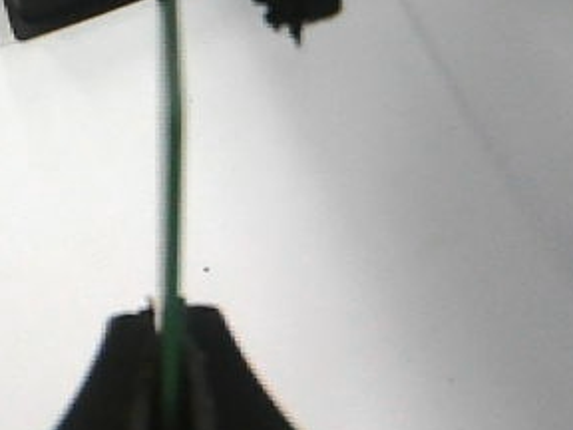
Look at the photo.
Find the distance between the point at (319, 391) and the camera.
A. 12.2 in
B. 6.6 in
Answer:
A.
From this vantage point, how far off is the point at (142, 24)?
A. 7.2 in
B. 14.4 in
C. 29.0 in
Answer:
B.
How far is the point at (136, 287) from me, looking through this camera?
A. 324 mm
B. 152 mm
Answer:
A.
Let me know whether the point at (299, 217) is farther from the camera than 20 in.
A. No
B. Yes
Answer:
A.
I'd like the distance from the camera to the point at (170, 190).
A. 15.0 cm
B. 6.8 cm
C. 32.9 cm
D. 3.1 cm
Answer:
C.
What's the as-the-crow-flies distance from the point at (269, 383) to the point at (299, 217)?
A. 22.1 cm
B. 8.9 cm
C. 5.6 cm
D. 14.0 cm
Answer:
C.
